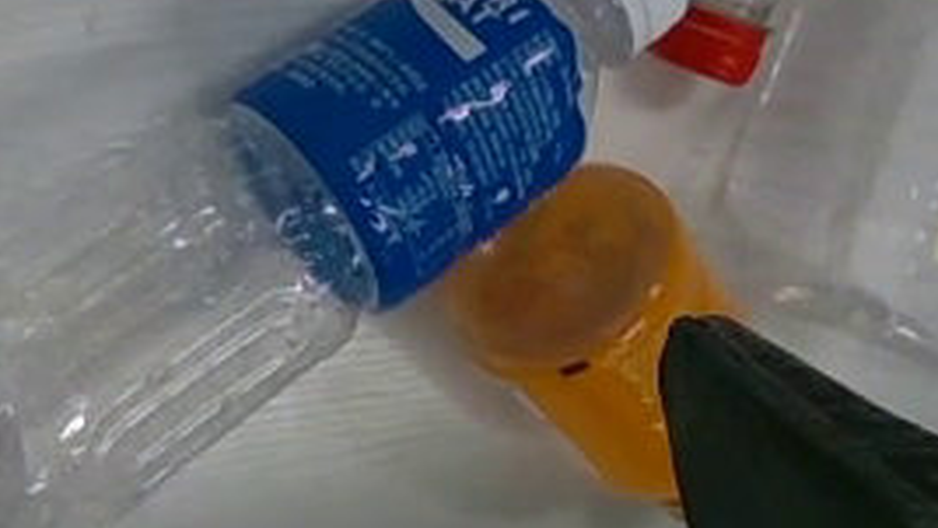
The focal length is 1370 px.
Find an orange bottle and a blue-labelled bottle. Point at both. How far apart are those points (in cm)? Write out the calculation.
Orange bottle: pixel (561, 309), depth: about 33.1 cm
Blue-labelled bottle: pixel (141, 302), depth: about 32.0 cm
Difference in the image plane: about 10.0 cm
Depth difference = 33.1 - 32.0 = 1.1 cm
Total distance = sqrt(difference in the image plane^2 + depth difference^2) = sqrt(10.0^2 + 1.1^2) = 10.1 cm
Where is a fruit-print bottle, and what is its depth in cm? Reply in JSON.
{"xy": [911, 173], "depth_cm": 35.0}
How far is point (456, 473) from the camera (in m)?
0.39
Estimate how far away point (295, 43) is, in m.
0.35
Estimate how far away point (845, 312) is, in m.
0.36
